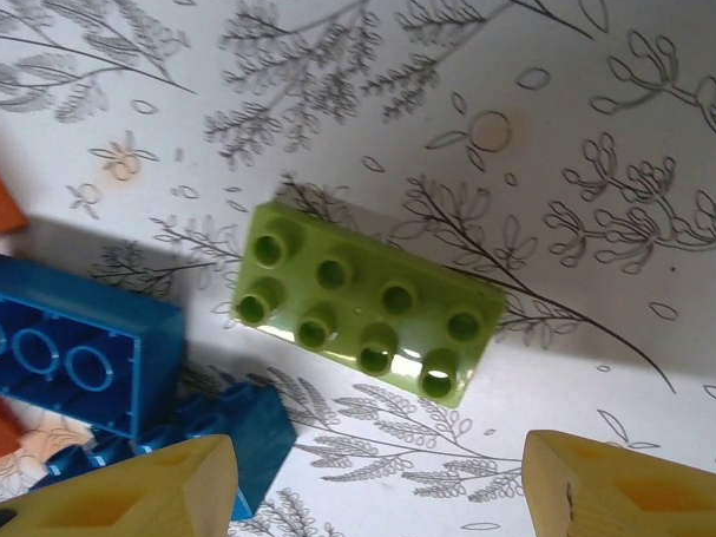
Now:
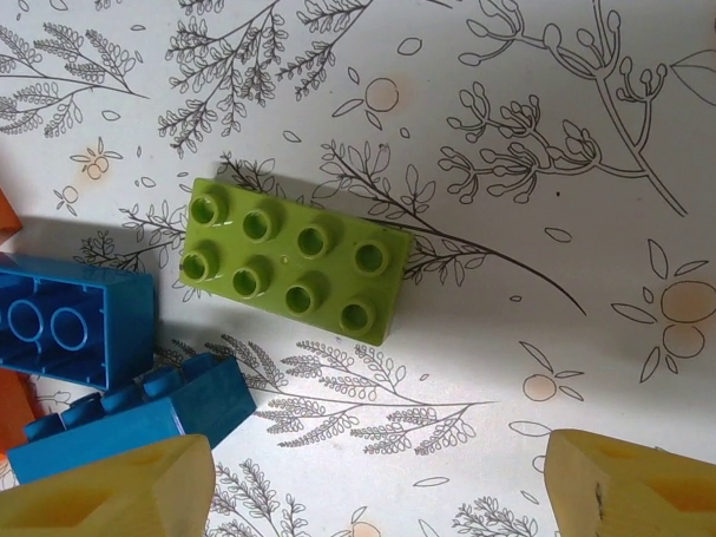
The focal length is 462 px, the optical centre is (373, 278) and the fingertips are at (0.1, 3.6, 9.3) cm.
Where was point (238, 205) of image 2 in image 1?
[310, 247]
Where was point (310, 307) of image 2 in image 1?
[387, 367]
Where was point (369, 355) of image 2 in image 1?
[433, 406]
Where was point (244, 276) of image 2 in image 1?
[313, 328]
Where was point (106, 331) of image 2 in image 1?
[136, 380]
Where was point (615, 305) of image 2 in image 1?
[708, 387]
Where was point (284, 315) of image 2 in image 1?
[352, 368]
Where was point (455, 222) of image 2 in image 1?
[552, 284]
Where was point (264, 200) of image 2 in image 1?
[342, 243]
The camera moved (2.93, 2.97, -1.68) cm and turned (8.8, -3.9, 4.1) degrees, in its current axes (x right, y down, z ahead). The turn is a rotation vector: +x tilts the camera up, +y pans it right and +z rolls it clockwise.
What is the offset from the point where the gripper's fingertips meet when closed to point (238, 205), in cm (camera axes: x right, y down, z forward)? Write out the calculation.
In image 1: (310, 247)
Lens distortion: small
Corrected for the turn = (310, 247) rotated by (-8.8, 3.9, -4.1) degrees = (342, 321)
Shift in y = 321 − 205 = 116 px
Pixels from centre = 321 − 278 = 43 px
Depth = (focal length × move down − pixels from centre × move ahead) ÷ shift = (462 × 2.97 − 43 × (-1.68)) ÷ 116 = (1372.14 − (-72.24)) ÷ 116 = 1444.38 ÷ 116 = 12.5 cm
Right of the camera = (x − centre x) × depth ÷ focal length = (238 − 373) × 12.5 ÷ 462 = -3.7 cm
Down from the camera = (y − centre y) × depth ÷ focal length = (205 − 278) × 12.5 ÷ 462 = -2.0 cm
Offset = (right, down, depth) − fingertips = (-3.7, -2.0, 12.5) − (0.1, 3.6, 9.3) = (-3.8, -5.6, 3.2) cm
If I closed now, would that point be between the fingertips? no
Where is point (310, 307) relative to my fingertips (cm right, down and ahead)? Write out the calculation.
In image 1: (387, 367)
Lens distortion: small
Corrected for the turn = (387, 367) rotated by (-8.8, 3.9, -4.1) degrees = (429, 442)
Shift in y = 442 − 307 = 135 px
Pixels from centre = 442 − 278 = 164 px
Depth = (focal length × move down − pixels from centre × move ahead) ÷ shift = (462 × 2.97 − 164 × (-1.68)) ÷ 135 = (1372.14 − (-275.52)) ÷ 135 = 1647.66 ÷ 135 = 12.2 cm
Right of the camera = (x − centre x) × depth ÷ focal length = (310 − 373) × 12.2 ÷ 462 = -1.7 cm
Down from the camera = (y − centre y) × depth ÷ focal length = (307 − 278) × 12.2 ÷ 462 = 0.8 cm
Offset = (right, down, depth) − fingertips = (-1.7, 0.8, 12.2) − (0.1, 3.6, 9.3) = (-1.8, -2.8, 2.9) cm
If I closed now, would that point be between the fingertips? no
